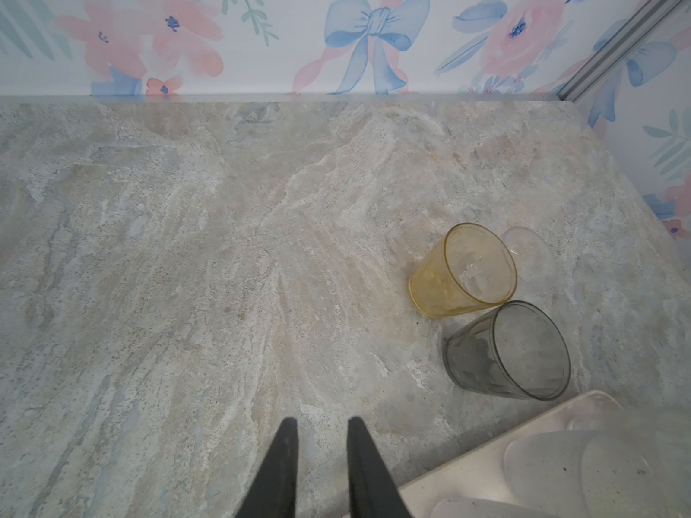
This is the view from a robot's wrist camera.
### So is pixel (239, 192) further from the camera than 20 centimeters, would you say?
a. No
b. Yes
b. Yes

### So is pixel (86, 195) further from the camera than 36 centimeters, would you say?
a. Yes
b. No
b. No

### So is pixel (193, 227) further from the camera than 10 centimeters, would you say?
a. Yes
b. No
a. Yes

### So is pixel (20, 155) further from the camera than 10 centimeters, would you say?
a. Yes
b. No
a. Yes

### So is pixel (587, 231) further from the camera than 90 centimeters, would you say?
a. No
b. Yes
a. No

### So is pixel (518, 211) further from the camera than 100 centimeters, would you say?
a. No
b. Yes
a. No

